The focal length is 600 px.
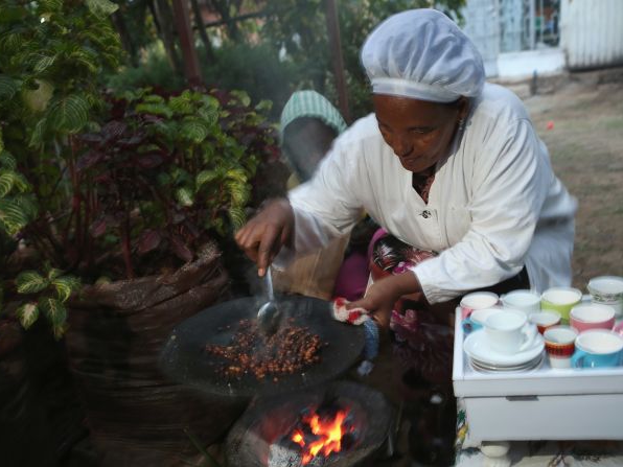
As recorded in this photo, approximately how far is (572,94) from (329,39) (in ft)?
21.8

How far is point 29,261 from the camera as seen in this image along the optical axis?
3265mm

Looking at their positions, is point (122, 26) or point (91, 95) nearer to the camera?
point (91, 95)

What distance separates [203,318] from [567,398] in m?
1.39

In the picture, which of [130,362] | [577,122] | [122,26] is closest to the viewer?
[130,362]

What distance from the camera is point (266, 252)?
2247 mm

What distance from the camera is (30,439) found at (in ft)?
8.96

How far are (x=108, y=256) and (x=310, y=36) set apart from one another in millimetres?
4529

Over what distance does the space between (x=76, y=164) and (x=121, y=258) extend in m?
0.62

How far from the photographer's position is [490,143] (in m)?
2.12

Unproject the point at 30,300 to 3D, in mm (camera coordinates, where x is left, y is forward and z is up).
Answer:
(1181, 2544, -282)

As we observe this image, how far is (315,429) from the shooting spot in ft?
8.00

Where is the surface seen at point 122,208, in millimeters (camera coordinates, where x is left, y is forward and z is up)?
(922, 2953, 123)

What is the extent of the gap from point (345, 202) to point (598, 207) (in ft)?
12.5

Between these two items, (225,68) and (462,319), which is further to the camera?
(225,68)

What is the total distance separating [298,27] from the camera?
267 inches

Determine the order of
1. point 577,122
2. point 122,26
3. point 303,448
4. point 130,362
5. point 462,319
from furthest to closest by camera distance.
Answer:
point 577,122 → point 122,26 → point 130,362 → point 303,448 → point 462,319

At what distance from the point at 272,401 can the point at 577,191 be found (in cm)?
450

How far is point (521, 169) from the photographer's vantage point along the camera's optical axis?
209cm

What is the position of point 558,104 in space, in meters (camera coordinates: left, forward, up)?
(-4.23, 10.29, 2.20)

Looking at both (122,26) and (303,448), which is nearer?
(303,448)

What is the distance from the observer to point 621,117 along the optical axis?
8699mm

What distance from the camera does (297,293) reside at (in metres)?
3.59
